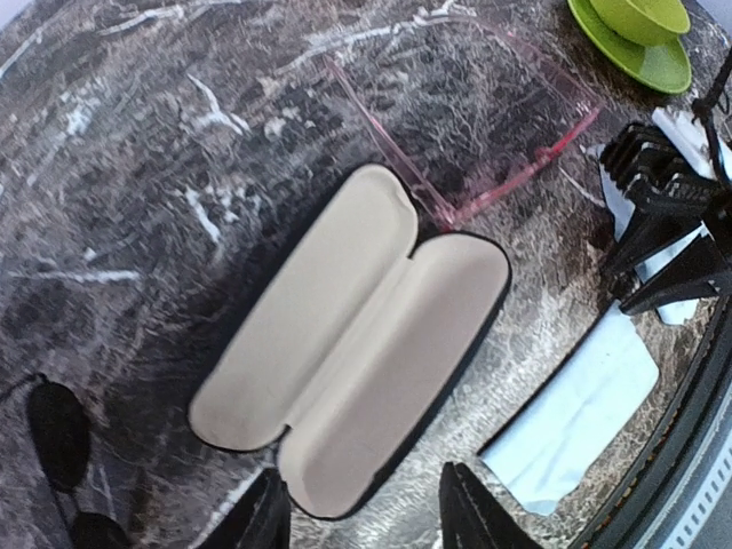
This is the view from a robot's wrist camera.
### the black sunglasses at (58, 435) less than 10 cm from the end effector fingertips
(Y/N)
N.

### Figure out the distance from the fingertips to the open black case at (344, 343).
10.5 cm.

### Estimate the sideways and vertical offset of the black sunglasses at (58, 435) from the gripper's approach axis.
19.5 cm left; 8.3 cm down.

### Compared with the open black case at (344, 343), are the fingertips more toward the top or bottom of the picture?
Bottom.

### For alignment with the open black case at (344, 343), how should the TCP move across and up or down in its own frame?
0.9 cm left; 2.4 cm down.

